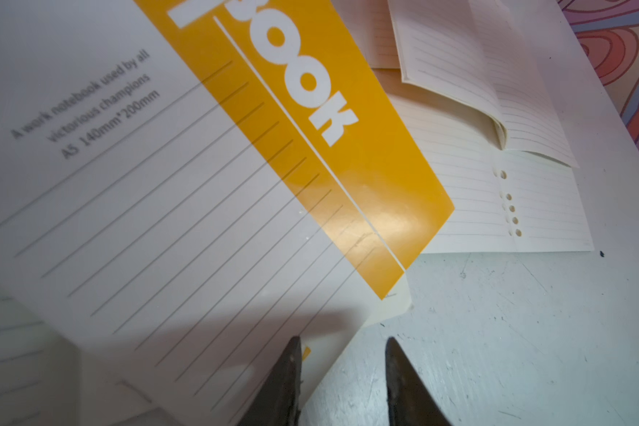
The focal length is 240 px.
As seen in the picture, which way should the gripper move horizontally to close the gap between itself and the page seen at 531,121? right
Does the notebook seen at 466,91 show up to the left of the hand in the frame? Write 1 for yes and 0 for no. 0
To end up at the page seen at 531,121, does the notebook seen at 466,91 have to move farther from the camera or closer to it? farther
